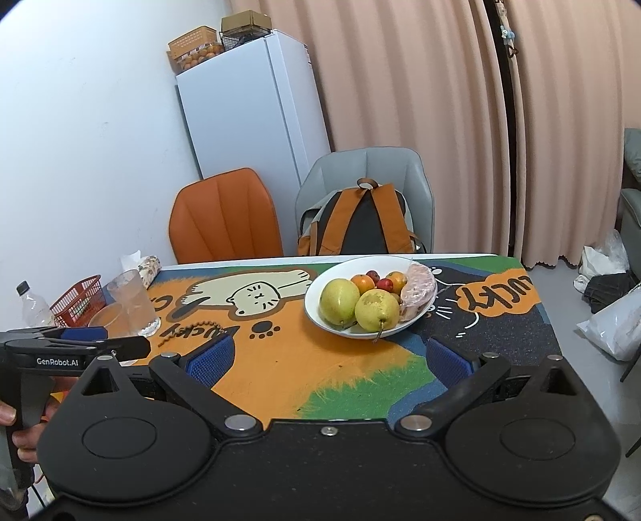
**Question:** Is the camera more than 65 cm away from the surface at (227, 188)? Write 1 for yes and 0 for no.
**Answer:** 1

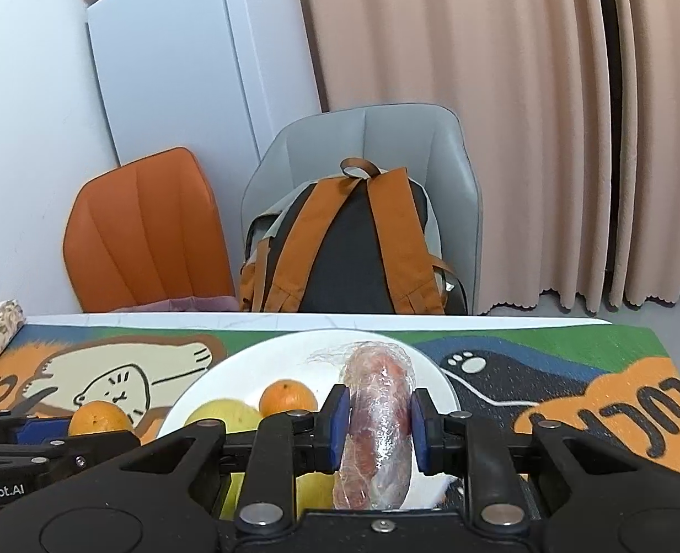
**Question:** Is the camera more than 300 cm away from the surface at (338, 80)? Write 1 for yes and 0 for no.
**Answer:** 0

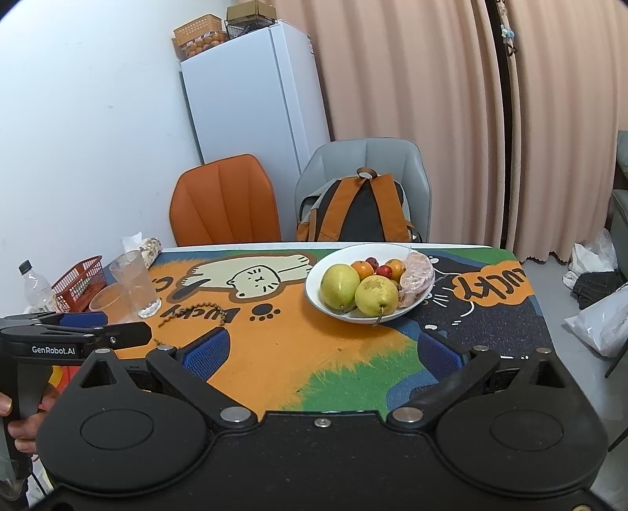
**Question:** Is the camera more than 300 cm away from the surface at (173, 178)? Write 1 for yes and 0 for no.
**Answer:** 0

